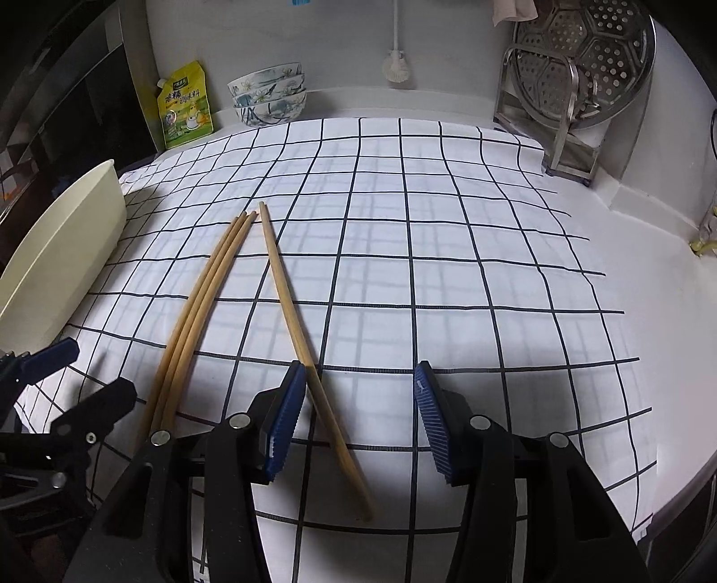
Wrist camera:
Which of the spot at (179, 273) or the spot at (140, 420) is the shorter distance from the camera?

spot at (140, 420)

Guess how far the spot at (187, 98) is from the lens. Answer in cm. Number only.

35.0

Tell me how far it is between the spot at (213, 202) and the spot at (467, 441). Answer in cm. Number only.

28.5

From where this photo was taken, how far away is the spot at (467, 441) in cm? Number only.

6.9

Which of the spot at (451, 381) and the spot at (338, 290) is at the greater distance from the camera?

spot at (338, 290)

